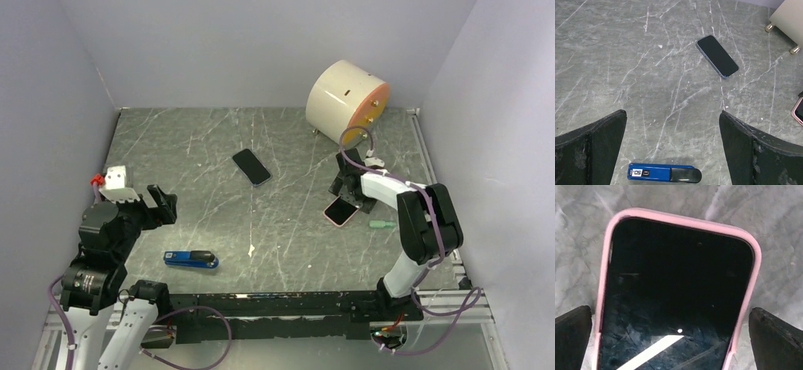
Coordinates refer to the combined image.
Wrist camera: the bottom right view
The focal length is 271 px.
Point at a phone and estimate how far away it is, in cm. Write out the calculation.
Location: (676, 317)
Opposite edges: (595, 316), (739, 334)
Apparent size = sqrt((739 - 595)**2 + (334 - 316)**2) = 145 px
Real size ~ 7.9 cm
Distance = focal length * real size / apparent size = 271 * 7.9 / 145 = 14.8 cm
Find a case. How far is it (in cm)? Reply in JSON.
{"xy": [600, 292], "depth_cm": 14.2}
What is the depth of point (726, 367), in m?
0.16
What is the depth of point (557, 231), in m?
0.14
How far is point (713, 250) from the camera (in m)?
0.13
